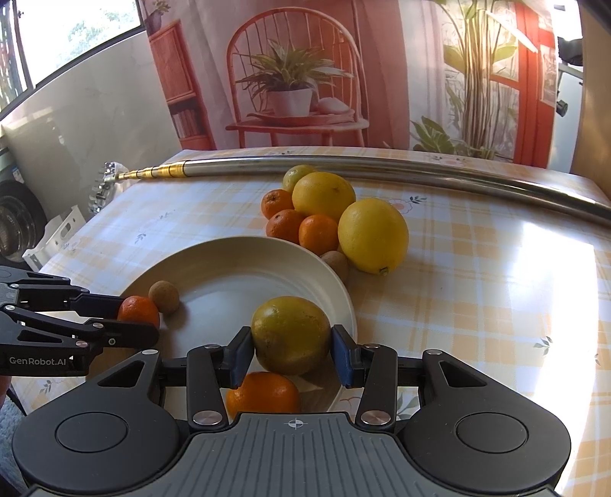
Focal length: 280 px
- What's the z-distance of the point at (363, 151) from the camera? No need to be exact.
- approximately 42 cm
- Give me the direct distance from the point at (290, 56) to the point at (300, 80). No need to be exact.
- approximately 8 cm
- Check if the point at (300, 80) is closer to camera than the point at (491, 244). Answer yes or no.
- no
- depth from camera for the point at (496, 69)
No need to be exact.
- approximately 40 cm
- I want to know how far the point at (240, 354) is from the camera. No need to be exact.
- approximately 11 cm
- How far is the point at (505, 188) from where the picture was taken? No need to be exact.
- approximately 25 cm
- What's the range from the camera to the point at (290, 56)? No need to be exact.
- approximately 61 cm
- I'm wondering how far the point at (496, 69) is from the point at (363, 151). No need to be exact.
- approximately 43 cm
